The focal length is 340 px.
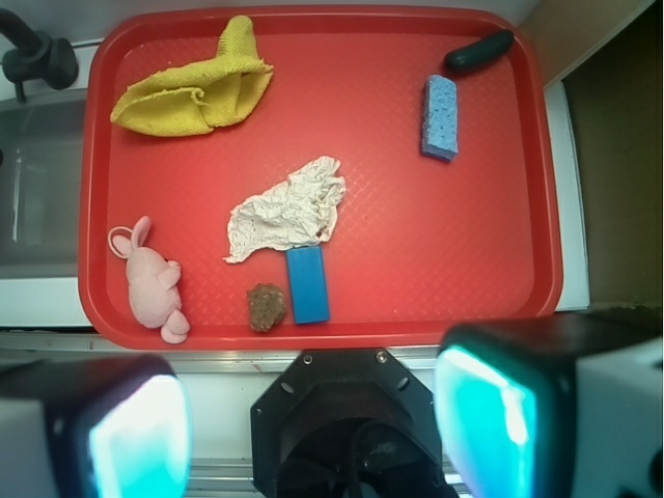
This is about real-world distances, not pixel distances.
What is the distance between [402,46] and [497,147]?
13.5 centimetres

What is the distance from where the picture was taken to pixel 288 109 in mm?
312

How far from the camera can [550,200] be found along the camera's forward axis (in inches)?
11.90

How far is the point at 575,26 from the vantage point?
0.801 ft

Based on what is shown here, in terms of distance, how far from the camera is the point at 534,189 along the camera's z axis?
0.311 m

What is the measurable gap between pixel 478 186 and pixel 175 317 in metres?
0.294

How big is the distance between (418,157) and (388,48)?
0.113 meters

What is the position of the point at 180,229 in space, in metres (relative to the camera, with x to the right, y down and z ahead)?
(-0.121, -0.022, 0.305)

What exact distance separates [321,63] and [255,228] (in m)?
0.169

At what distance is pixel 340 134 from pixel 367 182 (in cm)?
5.1

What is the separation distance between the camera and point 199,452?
0.297m

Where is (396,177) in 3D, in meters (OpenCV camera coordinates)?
(0.075, -0.070, 0.313)

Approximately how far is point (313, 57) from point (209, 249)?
0.673 ft

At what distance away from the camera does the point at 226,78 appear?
27.2cm

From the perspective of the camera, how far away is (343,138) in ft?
1.027

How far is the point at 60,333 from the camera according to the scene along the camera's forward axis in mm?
305

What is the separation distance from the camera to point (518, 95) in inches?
12.64

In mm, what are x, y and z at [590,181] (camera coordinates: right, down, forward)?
(269, -71, 314)
